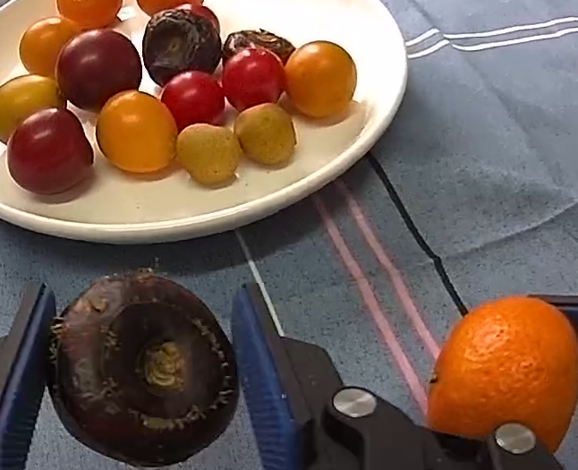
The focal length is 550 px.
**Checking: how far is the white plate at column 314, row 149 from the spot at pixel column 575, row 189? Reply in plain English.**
About 13.8 centimeters, straight-line.

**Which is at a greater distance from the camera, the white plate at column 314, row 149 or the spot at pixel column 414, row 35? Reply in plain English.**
The spot at pixel column 414, row 35 is further away.

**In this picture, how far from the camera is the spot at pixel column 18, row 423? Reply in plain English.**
Estimated at 7.9 centimeters.

